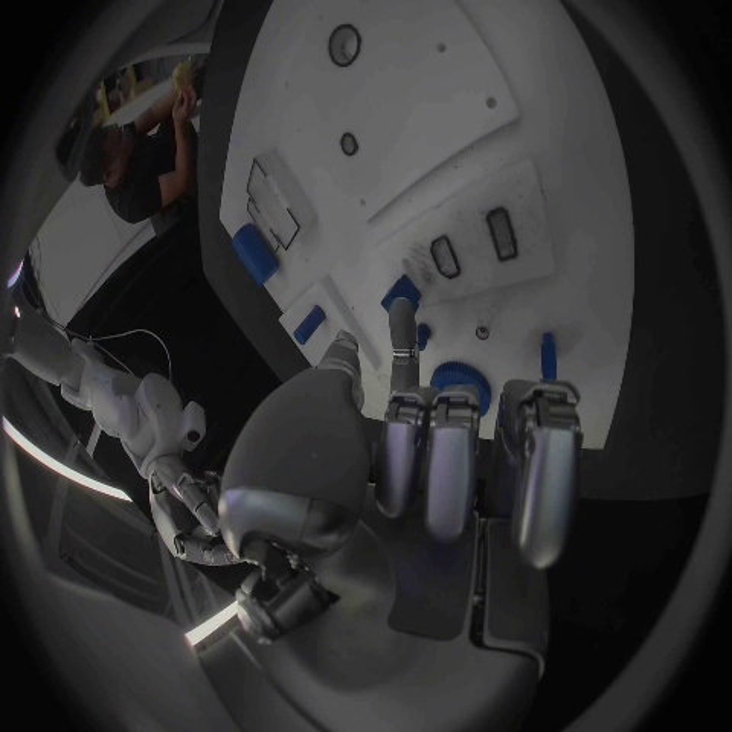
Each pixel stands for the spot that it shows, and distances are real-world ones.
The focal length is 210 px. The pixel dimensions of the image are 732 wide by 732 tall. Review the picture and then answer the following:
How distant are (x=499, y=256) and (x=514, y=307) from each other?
3.4cm

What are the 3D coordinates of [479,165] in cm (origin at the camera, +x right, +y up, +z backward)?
(5.6, 8.2, -7.5)

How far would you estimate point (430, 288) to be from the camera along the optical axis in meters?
0.135

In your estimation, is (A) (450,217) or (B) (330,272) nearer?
(A) (450,217)

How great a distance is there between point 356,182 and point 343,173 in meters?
0.011

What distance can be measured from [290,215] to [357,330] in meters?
0.114

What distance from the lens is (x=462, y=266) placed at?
11.1 cm

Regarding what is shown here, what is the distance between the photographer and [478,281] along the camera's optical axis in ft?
0.363

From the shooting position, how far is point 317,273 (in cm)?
20.5

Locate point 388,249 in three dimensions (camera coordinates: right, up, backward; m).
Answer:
(0.013, 0.066, -0.134)

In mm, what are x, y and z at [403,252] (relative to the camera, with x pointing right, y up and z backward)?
(23, 62, -129)

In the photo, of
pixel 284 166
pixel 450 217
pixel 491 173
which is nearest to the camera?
pixel 491 173

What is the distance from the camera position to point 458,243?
103 mm

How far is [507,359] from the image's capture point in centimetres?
13.8

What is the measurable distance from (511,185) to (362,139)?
83 millimetres

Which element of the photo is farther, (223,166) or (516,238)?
(223,166)

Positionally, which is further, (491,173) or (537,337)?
(537,337)

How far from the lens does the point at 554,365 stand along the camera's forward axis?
0.094 meters

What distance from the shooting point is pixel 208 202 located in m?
0.236

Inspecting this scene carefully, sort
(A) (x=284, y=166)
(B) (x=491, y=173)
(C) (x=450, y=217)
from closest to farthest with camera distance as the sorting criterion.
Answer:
(B) (x=491, y=173) < (C) (x=450, y=217) < (A) (x=284, y=166)

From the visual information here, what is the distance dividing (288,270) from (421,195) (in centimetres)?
18.2

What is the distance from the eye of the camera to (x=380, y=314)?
193 millimetres

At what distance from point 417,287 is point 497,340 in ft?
0.225
